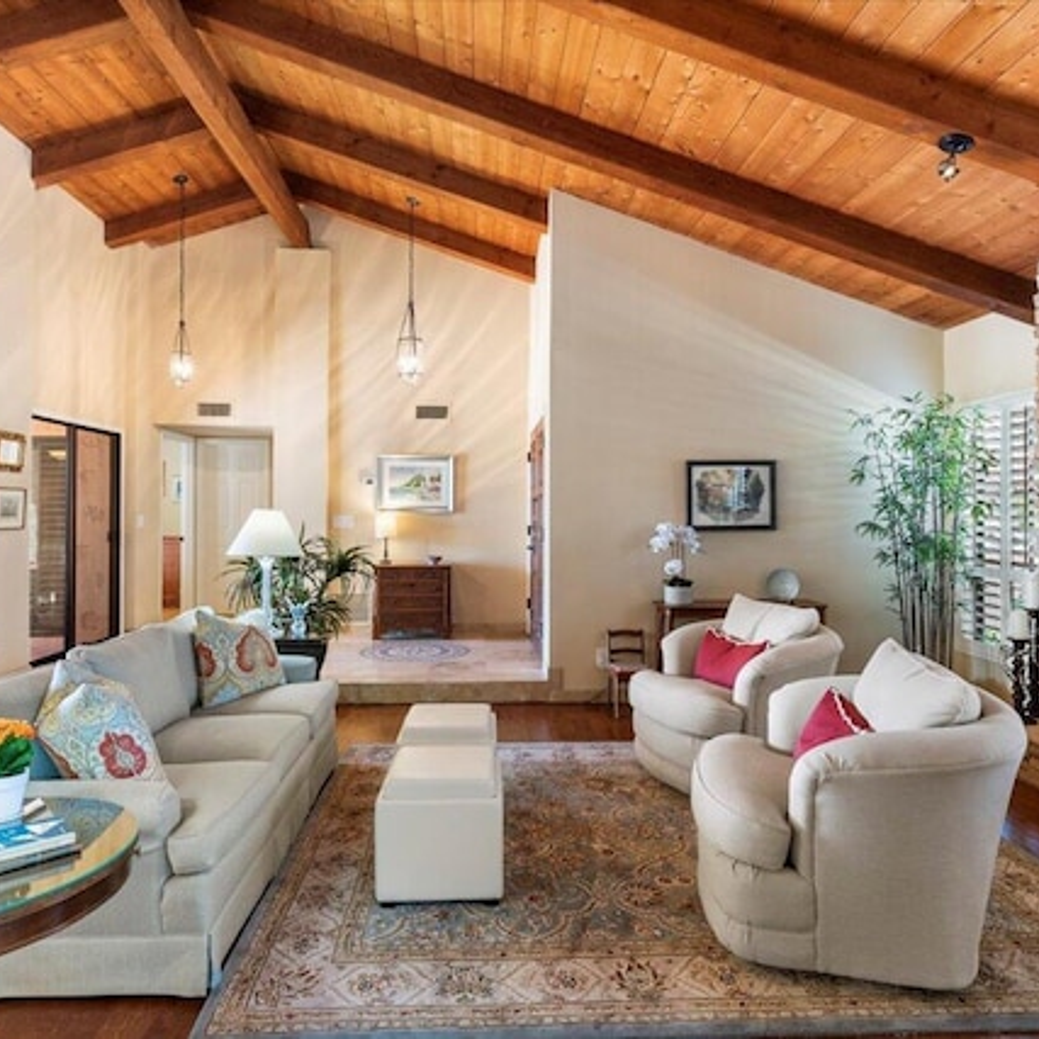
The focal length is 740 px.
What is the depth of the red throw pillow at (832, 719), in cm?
256.4
